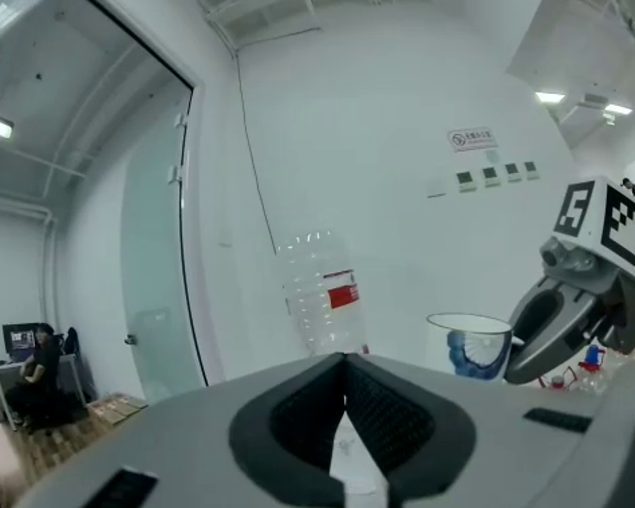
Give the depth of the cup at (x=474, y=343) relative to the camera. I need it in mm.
roughly 110 mm
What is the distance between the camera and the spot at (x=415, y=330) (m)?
roughly 0.754 m
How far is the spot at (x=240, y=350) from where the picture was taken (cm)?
roughly 85.6 cm
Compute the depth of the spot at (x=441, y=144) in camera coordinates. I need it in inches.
roughly 30.7 in
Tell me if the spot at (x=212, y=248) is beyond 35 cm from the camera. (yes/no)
yes
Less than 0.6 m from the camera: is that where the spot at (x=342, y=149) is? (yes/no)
no
